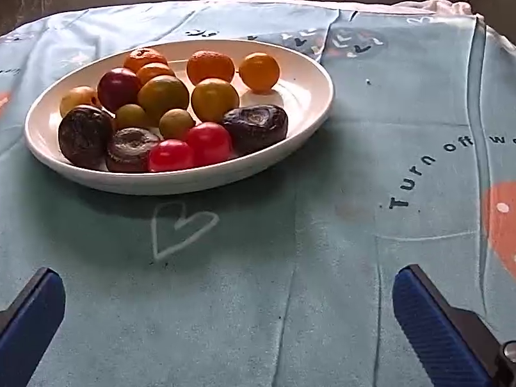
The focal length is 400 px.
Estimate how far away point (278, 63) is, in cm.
38.8
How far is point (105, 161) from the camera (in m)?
0.270
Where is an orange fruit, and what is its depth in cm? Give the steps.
Location: (205, 65)
Edge pixels: (186, 68), (233, 64)
Apparent span = √((233 - 186)² + (68 - 64)²) = 47 px
Actual span ≈ 4.4 cm
Depth = focal length × actual span / apparent span = 400 × 4.4 / 47 = 37.4 cm
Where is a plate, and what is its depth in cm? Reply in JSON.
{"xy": [301, 91], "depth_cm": 34.9}
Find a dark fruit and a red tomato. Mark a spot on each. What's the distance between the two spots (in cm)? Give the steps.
Dark fruit: at (259, 125), depth ≈ 26.8 cm
Red tomato: at (170, 154), depth ≈ 24.8 cm
Gap across the image ≈ 6.1 cm
Depth gap = 26.8 - 24.8 = 2.0 cm
Distance = √(gap across the image² + depth gap²) = √(6.1² + 2.0²) = 6.4 cm
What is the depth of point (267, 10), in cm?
60.1
